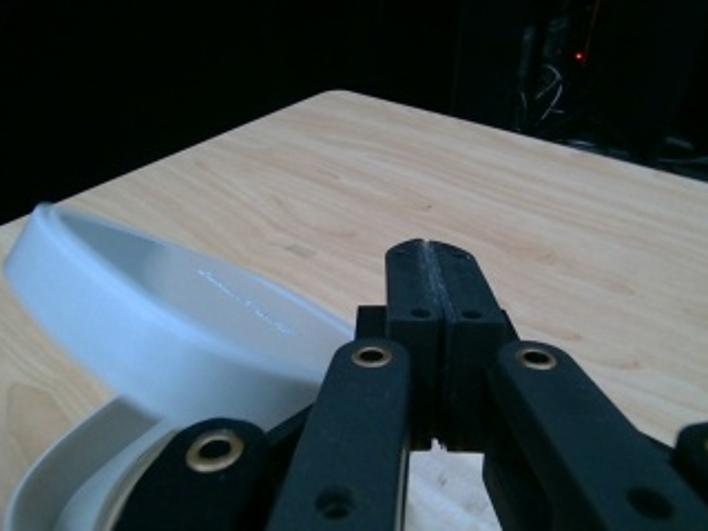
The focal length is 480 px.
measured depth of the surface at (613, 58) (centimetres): 135
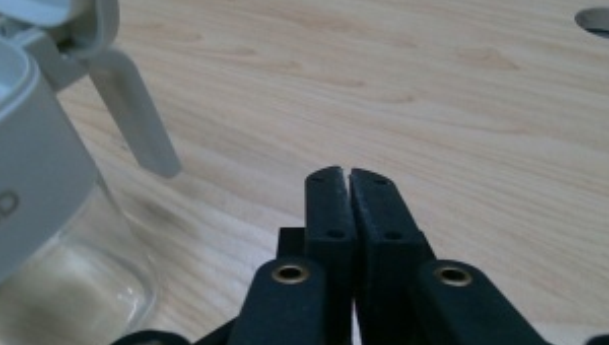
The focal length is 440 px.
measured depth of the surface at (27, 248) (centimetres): 11
